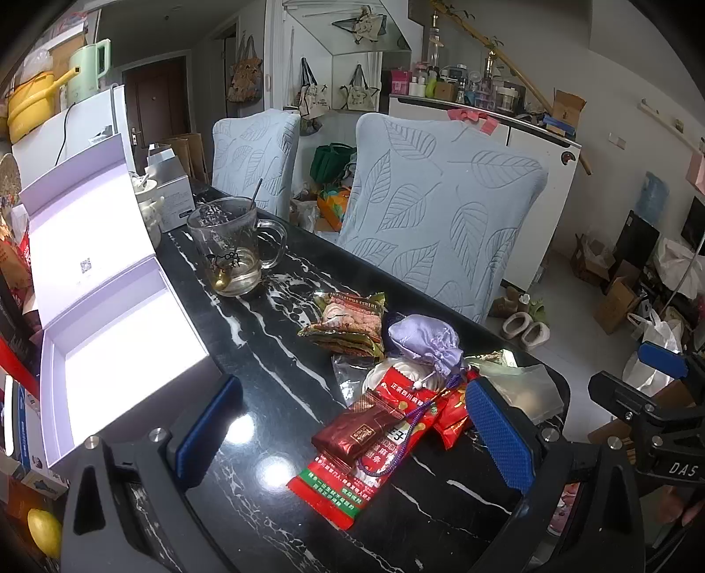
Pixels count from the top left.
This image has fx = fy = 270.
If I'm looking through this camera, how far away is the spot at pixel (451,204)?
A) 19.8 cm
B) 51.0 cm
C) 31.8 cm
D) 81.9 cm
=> B
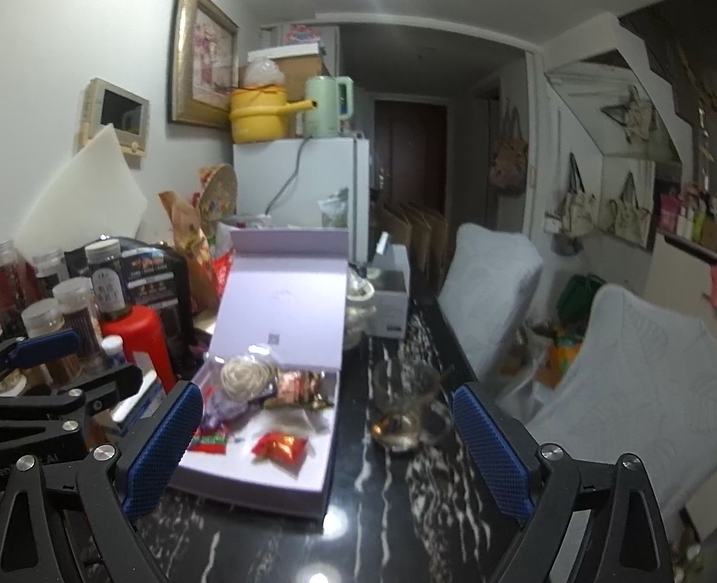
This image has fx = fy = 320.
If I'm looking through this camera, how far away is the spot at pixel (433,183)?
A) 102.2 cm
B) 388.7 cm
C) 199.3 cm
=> B
